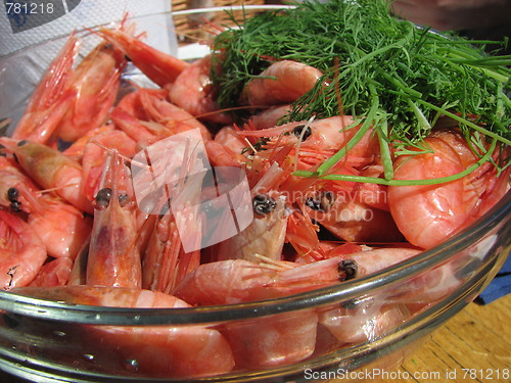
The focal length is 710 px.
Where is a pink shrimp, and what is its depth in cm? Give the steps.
Pixel: (135, 339)
Edges: (14, 290), (233, 362)
Size in pixels = √((233 − 14)² + (362 − 290)²) = 231 px
Physical size ≈ 6.5 cm
Distance from the camera = focal length × physical size / size in pixels = 710 × 6.5 / 231 = 20.0 cm
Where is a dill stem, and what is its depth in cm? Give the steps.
Pixel: (406, 181)
Edges: (293, 175), (490, 156)
Size in pixels = √((490 − 293)² + (175 − 156)²) = 198 px
Physical size ≈ 6.5 cm
Distance from the camera = focal length × physical size / size in pixels = 710 × 6.5 / 198 = 23.3 cm
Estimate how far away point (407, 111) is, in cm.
25.1
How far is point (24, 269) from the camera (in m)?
0.267
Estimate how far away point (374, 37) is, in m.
0.275
